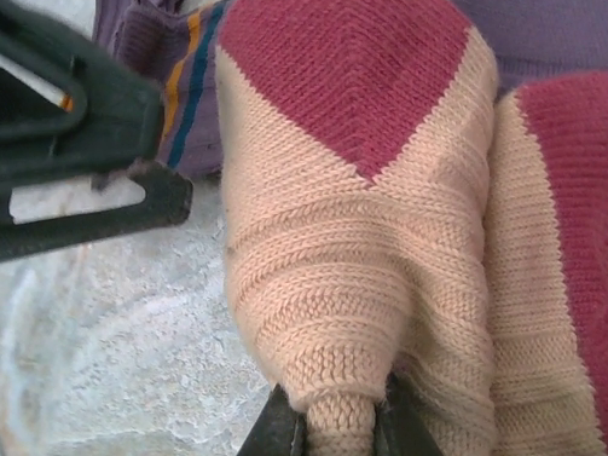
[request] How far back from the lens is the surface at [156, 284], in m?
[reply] 0.193
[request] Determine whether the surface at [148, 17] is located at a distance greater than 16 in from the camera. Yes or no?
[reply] No
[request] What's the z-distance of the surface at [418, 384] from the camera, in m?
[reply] 0.090
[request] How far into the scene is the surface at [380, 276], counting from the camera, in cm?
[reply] 8.7
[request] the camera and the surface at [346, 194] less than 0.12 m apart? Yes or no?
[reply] Yes
